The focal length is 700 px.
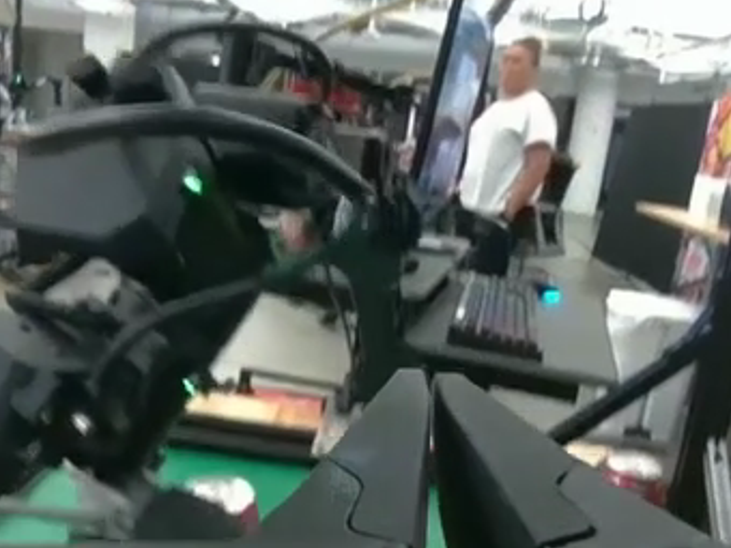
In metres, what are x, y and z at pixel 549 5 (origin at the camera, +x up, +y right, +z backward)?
(1.862, 1.276, -4.829)

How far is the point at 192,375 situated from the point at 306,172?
104 millimetres

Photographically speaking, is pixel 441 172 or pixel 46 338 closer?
pixel 46 338

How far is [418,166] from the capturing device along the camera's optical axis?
114.3 centimetres

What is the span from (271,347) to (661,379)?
8.719ft

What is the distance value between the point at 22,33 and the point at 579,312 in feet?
15.61

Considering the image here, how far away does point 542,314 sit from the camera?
137.0 centimetres

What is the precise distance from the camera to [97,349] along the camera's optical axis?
26.8 centimetres

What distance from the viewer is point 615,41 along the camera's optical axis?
4.90 meters

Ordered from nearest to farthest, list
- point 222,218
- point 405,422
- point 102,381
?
1. point 405,422
2. point 102,381
3. point 222,218

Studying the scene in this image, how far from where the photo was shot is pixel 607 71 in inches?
198.13

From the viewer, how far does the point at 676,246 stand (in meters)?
4.82

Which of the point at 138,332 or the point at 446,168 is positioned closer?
the point at 138,332

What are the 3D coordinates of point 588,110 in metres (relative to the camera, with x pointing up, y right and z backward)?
(1.198, 1.634, -5.112)

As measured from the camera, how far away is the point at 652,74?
504.2cm

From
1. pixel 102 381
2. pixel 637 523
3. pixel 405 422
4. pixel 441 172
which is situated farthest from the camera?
pixel 441 172

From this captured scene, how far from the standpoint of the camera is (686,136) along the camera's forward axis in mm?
4786

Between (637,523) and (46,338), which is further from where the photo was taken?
(46,338)

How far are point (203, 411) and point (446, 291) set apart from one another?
64.2 centimetres

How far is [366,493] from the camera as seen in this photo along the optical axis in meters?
0.07

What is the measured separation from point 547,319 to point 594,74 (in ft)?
13.78

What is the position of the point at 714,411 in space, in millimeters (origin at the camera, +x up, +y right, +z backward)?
(-154, 391, -773)

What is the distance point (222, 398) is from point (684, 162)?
182.45 inches
